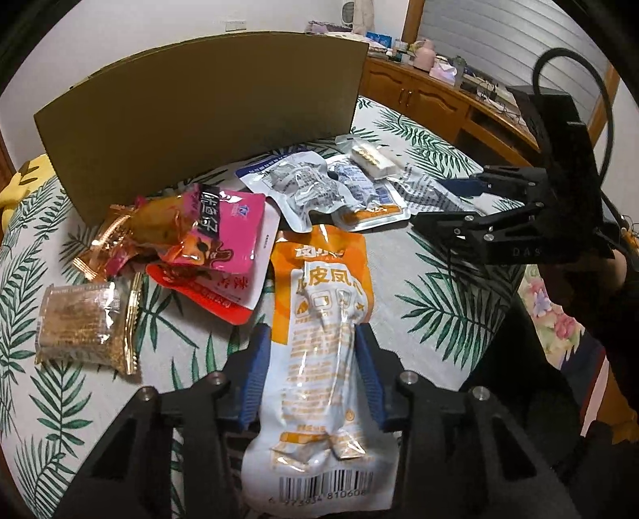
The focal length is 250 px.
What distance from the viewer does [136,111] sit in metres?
0.12

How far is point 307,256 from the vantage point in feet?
0.46

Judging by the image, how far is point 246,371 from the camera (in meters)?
0.08

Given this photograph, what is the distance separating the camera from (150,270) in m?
0.12

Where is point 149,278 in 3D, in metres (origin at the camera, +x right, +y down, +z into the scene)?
(-0.112, 0.012, 0.136)

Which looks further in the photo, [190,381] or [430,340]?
[430,340]

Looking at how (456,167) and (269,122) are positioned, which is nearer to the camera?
(269,122)

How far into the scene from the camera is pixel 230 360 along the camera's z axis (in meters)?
0.09

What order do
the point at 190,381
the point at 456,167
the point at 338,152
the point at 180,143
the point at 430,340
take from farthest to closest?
the point at 456,167
the point at 338,152
the point at 180,143
the point at 430,340
the point at 190,381

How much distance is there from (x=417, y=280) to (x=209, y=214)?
14.3 cm

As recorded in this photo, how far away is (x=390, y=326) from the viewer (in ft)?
0.46

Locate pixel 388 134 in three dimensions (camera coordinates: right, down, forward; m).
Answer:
(0.095, -0.172, 0.302)

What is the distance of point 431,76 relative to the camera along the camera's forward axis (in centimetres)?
108.8

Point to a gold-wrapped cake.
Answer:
(84, 325)

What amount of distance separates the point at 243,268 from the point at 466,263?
0.562ft

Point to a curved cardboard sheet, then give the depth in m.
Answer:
[205, 110], 0.158 m

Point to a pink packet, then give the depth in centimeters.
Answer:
(225,227), 14.0 centimeters

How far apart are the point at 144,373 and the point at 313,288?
0.353ft

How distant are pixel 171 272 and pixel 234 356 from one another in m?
0.07

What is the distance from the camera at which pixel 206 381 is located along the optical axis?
71 millimetres
